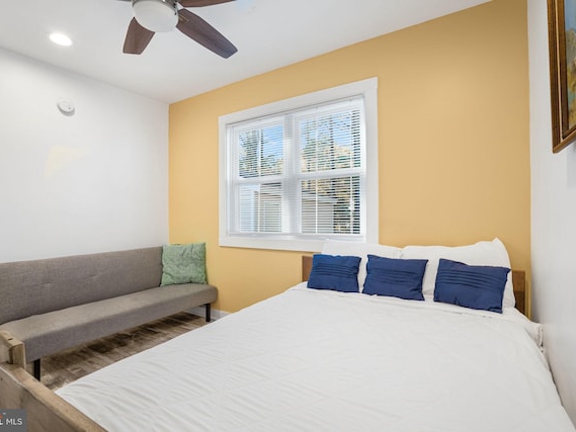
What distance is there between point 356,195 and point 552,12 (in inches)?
67.4

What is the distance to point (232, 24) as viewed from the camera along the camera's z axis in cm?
240

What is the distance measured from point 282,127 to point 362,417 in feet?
9.22

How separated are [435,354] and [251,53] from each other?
2.87 m

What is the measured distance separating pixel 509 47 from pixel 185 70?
2902mm

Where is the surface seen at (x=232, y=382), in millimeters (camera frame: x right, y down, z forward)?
(-203, 605, 1053)

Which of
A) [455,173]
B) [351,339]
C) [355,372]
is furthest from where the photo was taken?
[455,173]

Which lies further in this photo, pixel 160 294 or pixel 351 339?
pixel 160 294

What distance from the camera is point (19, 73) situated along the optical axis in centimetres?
273

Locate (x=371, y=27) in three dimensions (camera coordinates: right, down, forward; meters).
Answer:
(0.70, -1.60, 2.50)

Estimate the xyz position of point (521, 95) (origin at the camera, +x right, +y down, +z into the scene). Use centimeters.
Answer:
(165, -85, 211)

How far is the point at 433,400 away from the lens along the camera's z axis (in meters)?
0.96

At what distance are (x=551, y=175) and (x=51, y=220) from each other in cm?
406

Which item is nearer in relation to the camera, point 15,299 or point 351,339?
point 351,339

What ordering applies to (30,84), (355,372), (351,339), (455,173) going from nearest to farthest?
(355,372) → (351,339) → (455,173) → (30,84)

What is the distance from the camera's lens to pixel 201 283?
11.9 feet

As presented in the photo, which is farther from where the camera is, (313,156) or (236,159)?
(236,159)

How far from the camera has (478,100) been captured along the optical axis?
2243 mm

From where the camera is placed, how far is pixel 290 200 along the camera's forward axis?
124 inches

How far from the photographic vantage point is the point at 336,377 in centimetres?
109

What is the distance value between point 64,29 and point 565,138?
3446mm

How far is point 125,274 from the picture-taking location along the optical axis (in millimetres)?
3245

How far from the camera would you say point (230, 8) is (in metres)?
2.18
